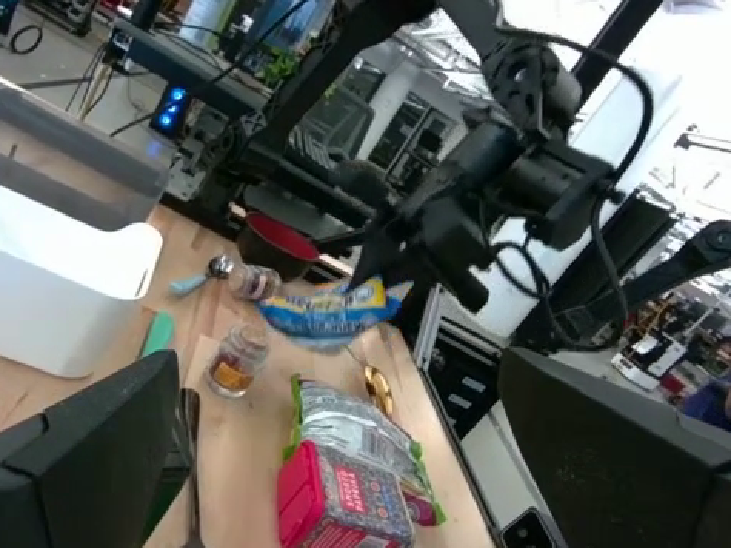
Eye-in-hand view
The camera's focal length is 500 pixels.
Which way do we move the small spice bottle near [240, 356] to line it up with the gripper, right or left in the photo?
right
Given the location of the packet near [327, 316], what camera-frame translation (left/right, up/down, forward/back) would bring the small spice bottle near [240, 356] to it? [millimeters]
75 mm right, 31 mm up and 37 mm forward
